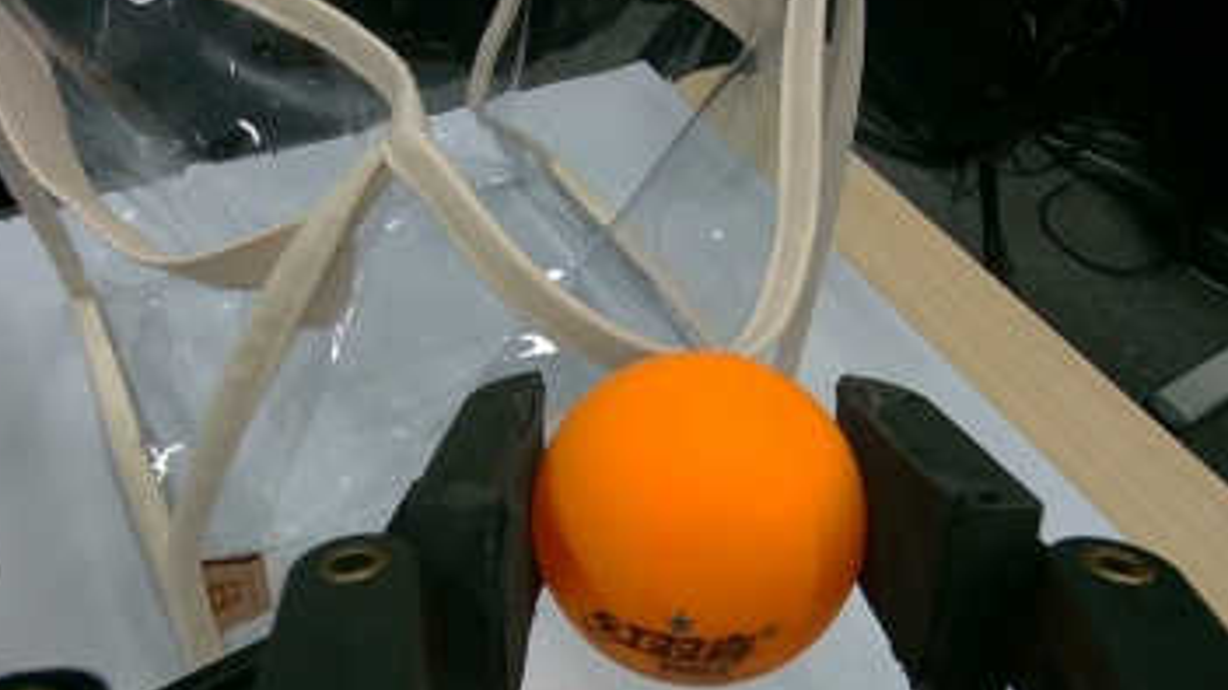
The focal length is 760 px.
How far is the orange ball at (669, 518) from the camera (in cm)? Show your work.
Real size ≈ 3.8 cm
Endpoints: (537, 518), (865, 518)
Size in the image = 865 - 537 = 328 px
Depth = focal length * real size / size in the image = 760 * 3.8 / 328 = 8.8 cm
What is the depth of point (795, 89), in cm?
18.2
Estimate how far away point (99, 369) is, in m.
0.319
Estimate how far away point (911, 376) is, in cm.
37.5
